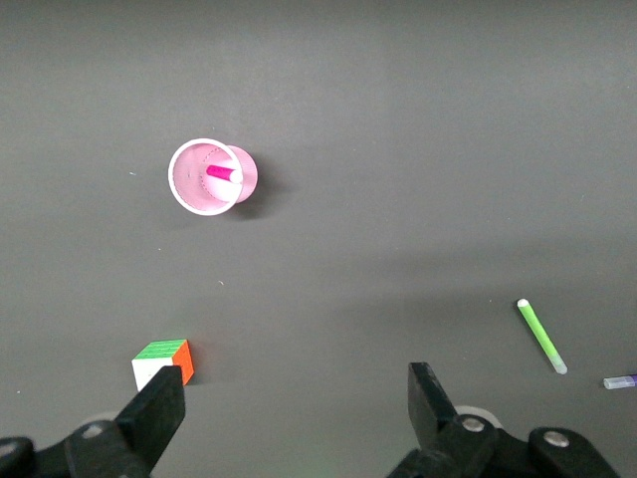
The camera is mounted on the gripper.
[request] Which one is more distant from the lens: the spot at (x=535, y=83) or the spot at (x=35, y=230)? Answer in a sentence.
[reply] In this photo, of the spot at (x=535, y=83) and the spot at (x=35, y=230), the more distant one is the spot at (x=35, y=230).
[request] Measure the straight-line distance from the spot at (x=190, y=85) to the spot at (x=535, y=83). (Unit: cm) Answer in a sentence.
[reply] The spot at (x=190, y=85) and the spot at (x=535, y=83) sit about 45.9 cm from each other.
[request] I'm checking: the spot at (x=185, y=22) further than 90 cm from the camera? Return a boolean.
[reply] False
[request] What's the z-distance of the spot at (x=63, y=70) from the camera in cm? Answer in a sentence.
[reply] The spot at (x=63, y=70) has a depth from the camera of 53.0 cm.
[request] What's the depth to the spot at (x=190, y=85) in cm? Answer in a sentence.
[reply] In this image, the depth of the spot at (x=190, y=85) is roughly 52.4 cm.
[request] Say the depth of the spot at (x=486, y=92). (Unit: cm) Answer in a sentence.
[reply] The distance between the lens and the spot at (x=486, y=92) is 50.5 cm.
[request] Work out how far the spot at (x=330, y=284) is from the camera's viewpoint. (Unit: cm) Answer in a sentence.
[reply] The spot at (x=330, y=284) sits 56.7 cm from the camera.
